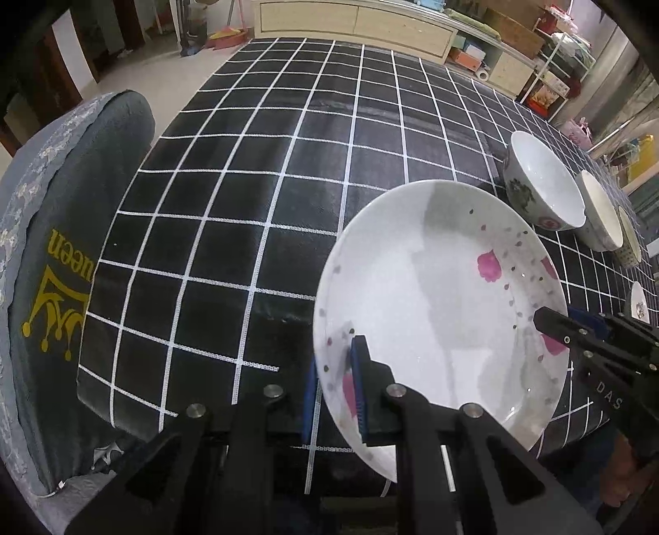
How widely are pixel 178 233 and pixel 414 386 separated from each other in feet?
0.639

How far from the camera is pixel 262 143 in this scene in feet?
0.653

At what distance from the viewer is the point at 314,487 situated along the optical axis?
4.75 inches

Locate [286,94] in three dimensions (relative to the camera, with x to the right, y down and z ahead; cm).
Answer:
(-5.4, -20.5, 22.8)

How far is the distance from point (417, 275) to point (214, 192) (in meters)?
0.164

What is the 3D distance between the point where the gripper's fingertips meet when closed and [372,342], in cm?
2.2

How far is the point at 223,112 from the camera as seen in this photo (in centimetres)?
21.1

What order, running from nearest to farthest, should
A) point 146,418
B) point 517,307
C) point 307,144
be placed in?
point 146,418
point 517,307
point 307,144

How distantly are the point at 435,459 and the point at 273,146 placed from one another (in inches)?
9.24

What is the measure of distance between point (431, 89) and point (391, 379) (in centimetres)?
37.5

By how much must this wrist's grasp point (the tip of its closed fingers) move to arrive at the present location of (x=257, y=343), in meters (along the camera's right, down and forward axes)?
(-0.047, 0.007, 0.018)

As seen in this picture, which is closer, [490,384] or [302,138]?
[490,384]

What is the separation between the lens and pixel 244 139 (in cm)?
19.9

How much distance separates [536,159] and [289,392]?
0.318 m

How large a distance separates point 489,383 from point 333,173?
198 millimetres

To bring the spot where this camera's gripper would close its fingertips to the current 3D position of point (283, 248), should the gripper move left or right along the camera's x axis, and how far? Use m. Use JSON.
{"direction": "left", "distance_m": 0.034}

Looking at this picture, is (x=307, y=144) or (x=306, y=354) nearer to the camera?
(x=306, y=354)

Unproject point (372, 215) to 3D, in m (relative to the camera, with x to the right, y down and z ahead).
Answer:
(0.020, -0.033, 0.133)

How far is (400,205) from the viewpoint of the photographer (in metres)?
0.143

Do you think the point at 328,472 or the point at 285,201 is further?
the point at 285,201

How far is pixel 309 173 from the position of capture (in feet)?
0.631

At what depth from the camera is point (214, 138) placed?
0.198 metres

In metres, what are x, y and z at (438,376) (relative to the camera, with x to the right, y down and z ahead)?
(0.064, 0.062, 0.139)

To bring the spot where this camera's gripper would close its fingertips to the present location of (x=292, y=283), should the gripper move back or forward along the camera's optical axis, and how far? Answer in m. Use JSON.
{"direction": "forward", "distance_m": 0.032}

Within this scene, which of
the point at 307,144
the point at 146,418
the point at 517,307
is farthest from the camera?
the point at 307,144

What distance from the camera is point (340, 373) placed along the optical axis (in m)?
0.113

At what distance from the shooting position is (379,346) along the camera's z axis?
0.447 ft
